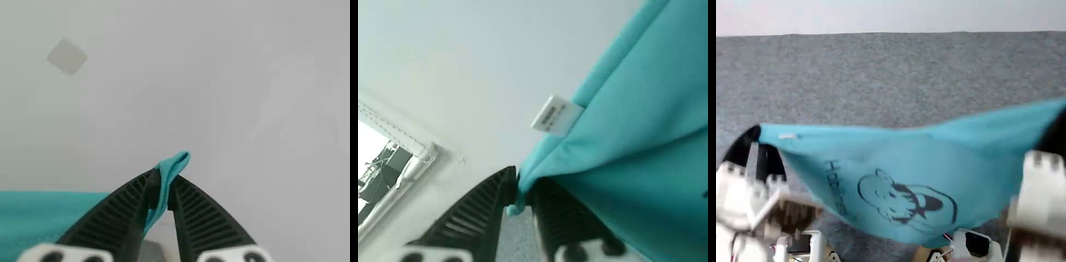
What's the distance from my viewpoint to the point at <32, 44> (m)? Number only.
0.495

Which one is deeper in the image, the point at <246, 7> or the point at <261, 131>?
point at <261, 131>

What distance is the point at <214, 88> from the camera at (m)? Number only.
0.613

Report the depth value at the point at <295, 196>. [m] Number only.
0.684

Compute the norm of the vector from the point at <201, 196> to the point at <246, 7>. [m] Number only.
0.570

What margin of depth does the point at <247, 148> have over the point at <201, 196> (m)? Number only.
0.558

